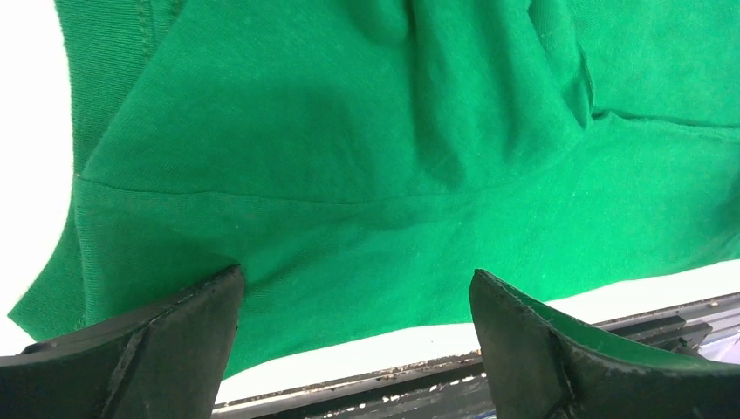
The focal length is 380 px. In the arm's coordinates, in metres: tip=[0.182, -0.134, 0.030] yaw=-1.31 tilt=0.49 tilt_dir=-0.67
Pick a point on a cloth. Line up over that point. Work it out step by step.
Cloth: at (349, 157)
Going straight down, the gripper lands at: (342, 251)
Offset right in the picture: about 0.005 m
Offset up in the picture: about 0.042 m
Picture right, in the arm's axes = (cos(yaw), sin(yaw)) = (cos(-1.31), sin(-1.31)) = (0.258, -0.966)
Picture up, in the arm's axes = (-sin(yaw), cos(yaw)) = (0.966, 0.258)
Move = offset right * picture right + offset up * picture up = 0.005 * (0.258, -0.966) + 0.042 * (0.966, 0.258) = (0.042, 0.006) m
New position = tip + move = (0.182, -0.134) + (0.042, 0.006) = (0.224, -0.128) m
Distance to move = sqrt(0.042^2 + 0.006^2) = 0.042 m
Lined up already (within 0.02 m)? 0.042 >= 0.02, so no
